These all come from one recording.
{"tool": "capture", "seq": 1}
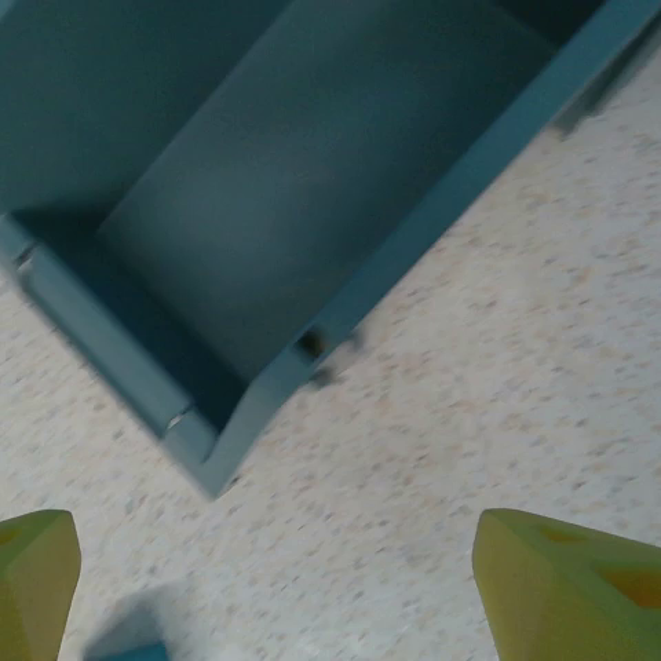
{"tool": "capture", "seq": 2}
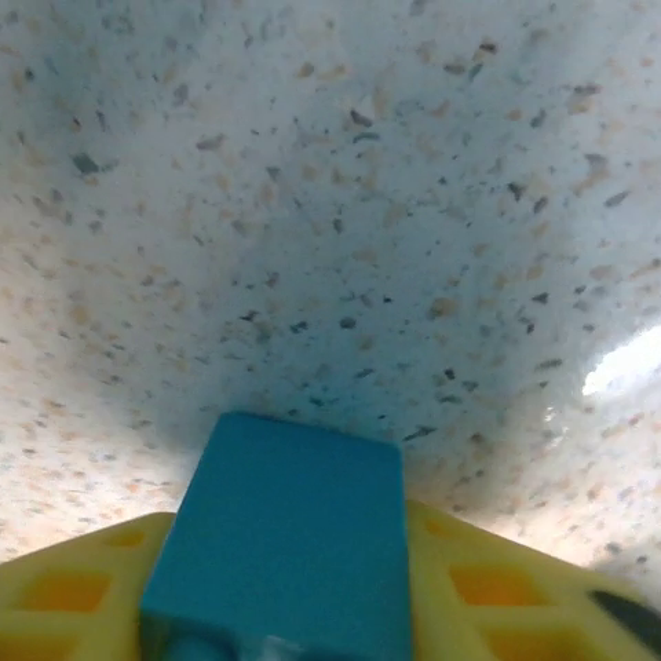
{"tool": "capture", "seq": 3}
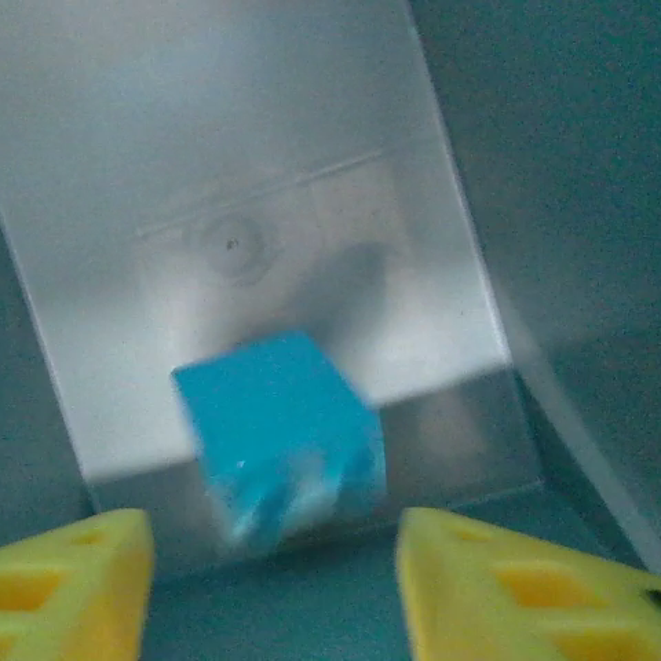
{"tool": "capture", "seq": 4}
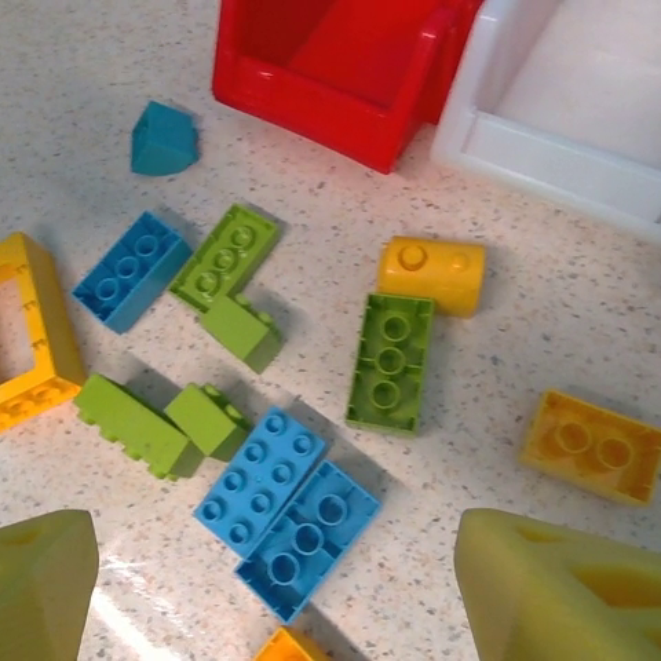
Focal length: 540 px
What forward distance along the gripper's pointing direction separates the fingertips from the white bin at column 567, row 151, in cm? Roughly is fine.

18

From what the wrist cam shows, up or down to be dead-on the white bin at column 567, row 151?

up

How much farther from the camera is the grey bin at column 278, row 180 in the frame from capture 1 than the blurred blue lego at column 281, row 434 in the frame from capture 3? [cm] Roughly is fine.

14

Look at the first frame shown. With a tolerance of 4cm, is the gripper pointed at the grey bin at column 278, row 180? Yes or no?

Yes.

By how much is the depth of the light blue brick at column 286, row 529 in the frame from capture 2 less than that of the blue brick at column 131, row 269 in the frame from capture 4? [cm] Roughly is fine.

23

